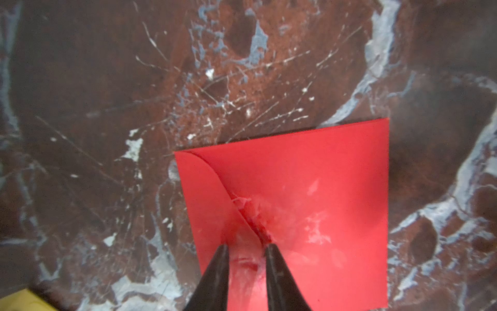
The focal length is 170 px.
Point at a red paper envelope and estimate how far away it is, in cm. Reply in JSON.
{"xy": [295, 190], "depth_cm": 9.3}
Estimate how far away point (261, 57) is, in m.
0.084
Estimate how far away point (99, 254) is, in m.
0.096
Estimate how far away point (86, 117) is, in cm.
8.4
